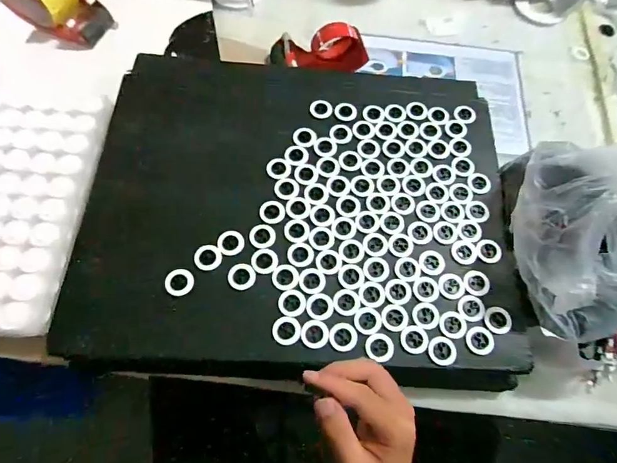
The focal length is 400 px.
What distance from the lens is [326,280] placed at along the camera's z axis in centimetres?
43.1

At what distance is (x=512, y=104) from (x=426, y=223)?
31.7 cm

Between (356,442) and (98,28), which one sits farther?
(98,28)

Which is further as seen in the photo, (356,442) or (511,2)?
(511,2)

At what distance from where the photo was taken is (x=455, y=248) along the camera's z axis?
0.459m

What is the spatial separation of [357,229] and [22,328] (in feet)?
1.202

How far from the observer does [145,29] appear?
0.637 metres

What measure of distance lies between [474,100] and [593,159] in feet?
0.556

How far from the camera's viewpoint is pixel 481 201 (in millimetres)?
488

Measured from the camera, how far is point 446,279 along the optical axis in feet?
1.445

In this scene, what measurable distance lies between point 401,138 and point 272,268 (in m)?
0.241

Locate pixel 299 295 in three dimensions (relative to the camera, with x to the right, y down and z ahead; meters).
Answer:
(-0.010, 0.068, 0.421)

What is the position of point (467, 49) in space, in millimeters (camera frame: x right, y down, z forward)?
(268, -305, 679)

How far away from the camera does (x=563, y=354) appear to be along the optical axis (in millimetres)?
423

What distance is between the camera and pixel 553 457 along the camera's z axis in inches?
19.89

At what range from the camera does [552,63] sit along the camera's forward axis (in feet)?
2.251

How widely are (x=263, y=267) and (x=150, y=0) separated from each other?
540 millimetres

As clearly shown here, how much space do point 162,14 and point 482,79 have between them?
53.4cm

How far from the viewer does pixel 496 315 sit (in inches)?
16.85

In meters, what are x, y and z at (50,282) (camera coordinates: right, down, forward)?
(-0.276, 0.055, 0.421)

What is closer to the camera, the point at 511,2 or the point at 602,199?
the point at 602,199

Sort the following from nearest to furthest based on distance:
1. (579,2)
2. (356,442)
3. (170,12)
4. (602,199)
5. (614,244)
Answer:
(356,442)
(602,199)
(614,244)
(170,12)
(579,2)

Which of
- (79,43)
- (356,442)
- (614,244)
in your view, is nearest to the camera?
(356,442)
